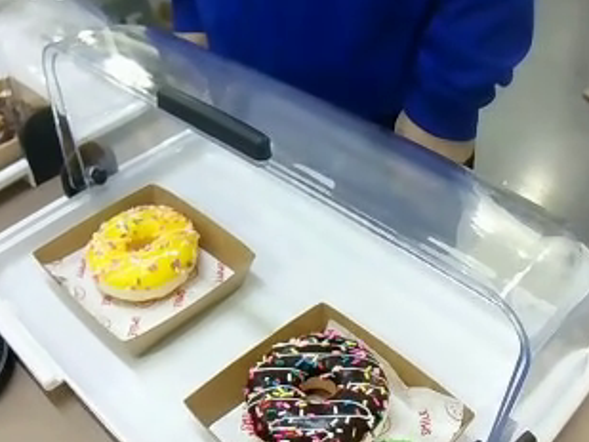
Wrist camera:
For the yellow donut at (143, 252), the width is 8.9 cm.
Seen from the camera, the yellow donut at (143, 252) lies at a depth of 54.1 cm.
